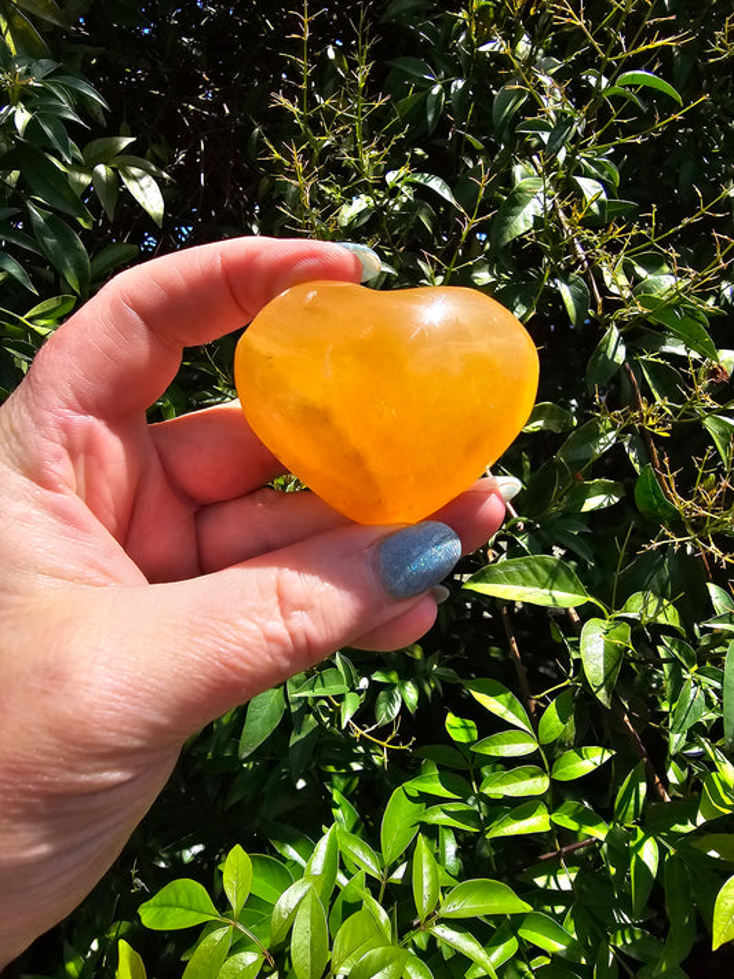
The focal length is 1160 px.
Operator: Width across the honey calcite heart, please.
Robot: 5.9 cm wide.
